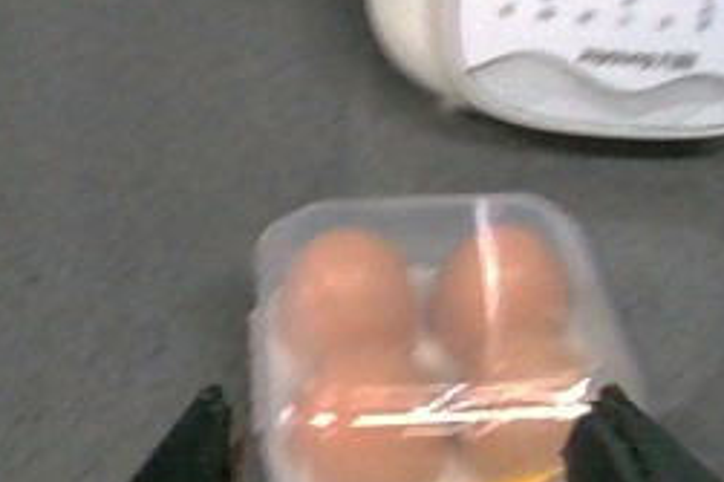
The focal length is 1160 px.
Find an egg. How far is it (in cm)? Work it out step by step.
Pixel: (344, 292)
Endpoints: (278, 306), (412, 282)
Size in the image = √((412 - 278)² + (306 - 282)²) = 136 px
True size ≈ 4.1 cm
Depth = focal length × true size / size in the image = 1160 × 4.1 / 136 = 35.0 cm
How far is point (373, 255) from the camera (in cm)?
33.8
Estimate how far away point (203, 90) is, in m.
0.532
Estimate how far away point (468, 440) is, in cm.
29.7
